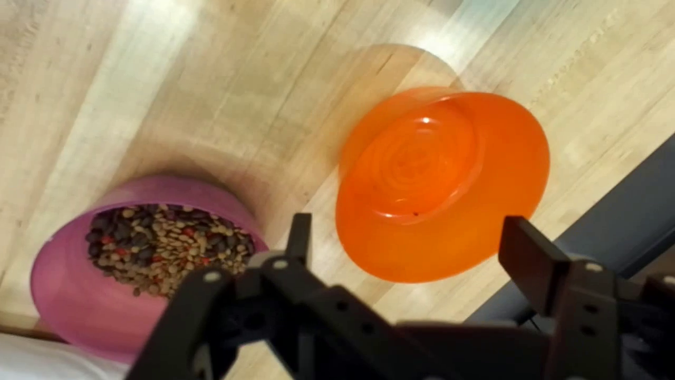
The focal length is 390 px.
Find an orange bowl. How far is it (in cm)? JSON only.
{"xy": [448, 237], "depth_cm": 26.2}
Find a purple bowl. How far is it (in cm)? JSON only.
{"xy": [84, 296], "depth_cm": 21.8}
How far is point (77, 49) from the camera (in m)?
0.179
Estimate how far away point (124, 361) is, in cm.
22.5
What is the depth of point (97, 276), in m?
0.227
